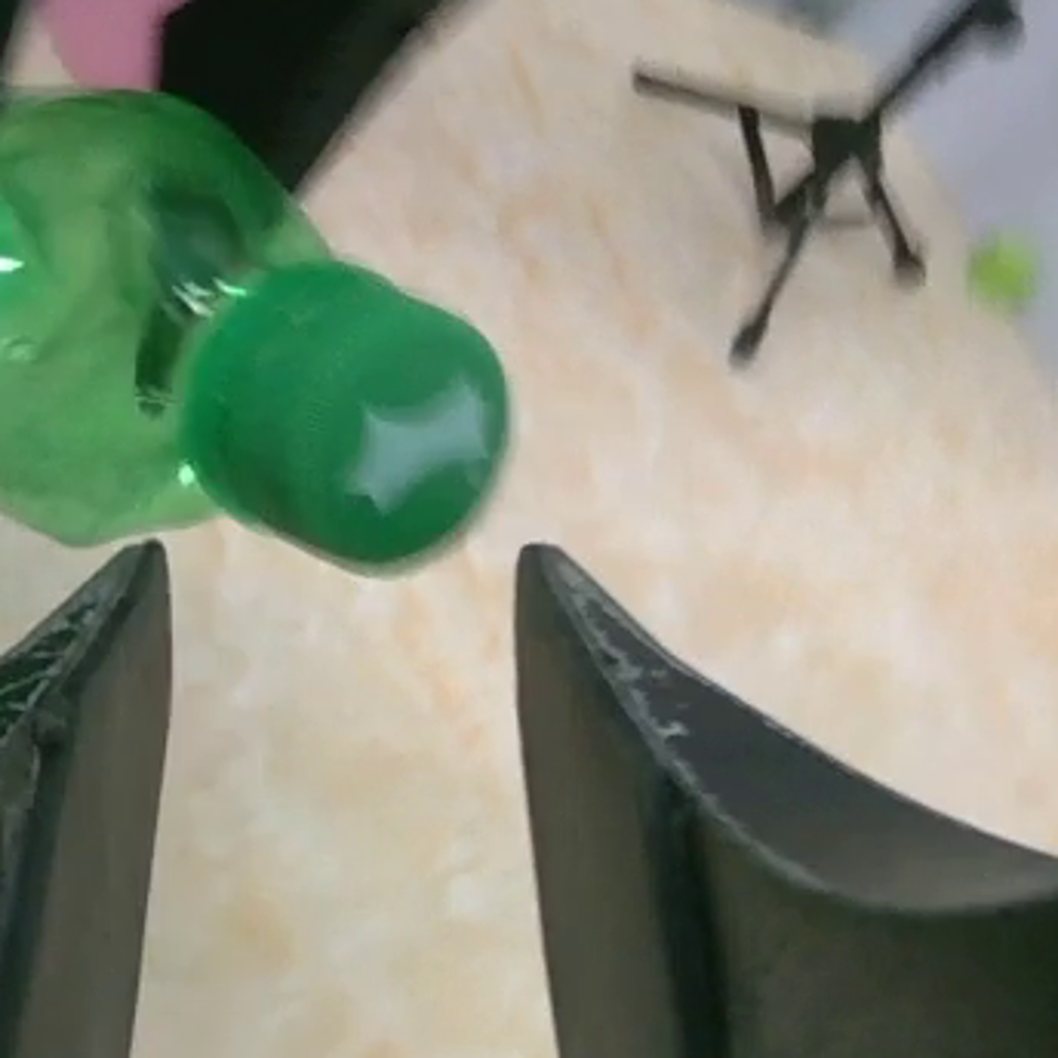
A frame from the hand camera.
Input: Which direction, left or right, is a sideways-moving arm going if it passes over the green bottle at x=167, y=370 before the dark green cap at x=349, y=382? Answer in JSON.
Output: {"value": "right"}
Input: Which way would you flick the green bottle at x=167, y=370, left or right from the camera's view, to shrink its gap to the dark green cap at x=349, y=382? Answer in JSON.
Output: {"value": "right"}
